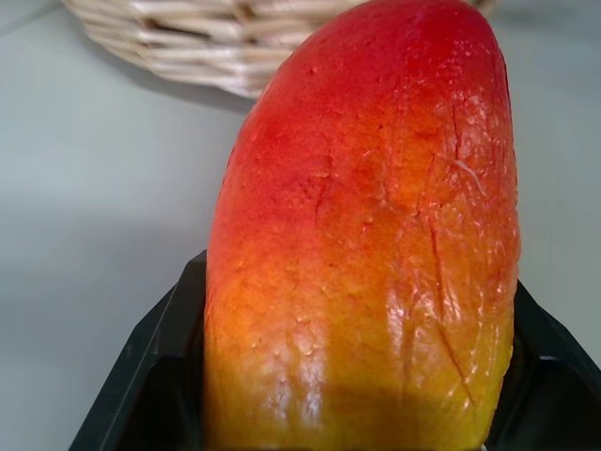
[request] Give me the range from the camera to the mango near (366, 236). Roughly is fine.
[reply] The depth is 5 centimeters.
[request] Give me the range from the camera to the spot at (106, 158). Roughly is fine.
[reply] The depth is 12 centimeters.
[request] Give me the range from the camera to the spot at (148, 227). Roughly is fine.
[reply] The depth is 11 centimeters.
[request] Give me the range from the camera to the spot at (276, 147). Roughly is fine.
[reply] The depth is 6 centimeters.
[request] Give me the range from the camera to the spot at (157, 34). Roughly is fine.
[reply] The depth is 12 centimeters.
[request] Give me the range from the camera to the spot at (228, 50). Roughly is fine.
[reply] The depth is 12 centimeters.
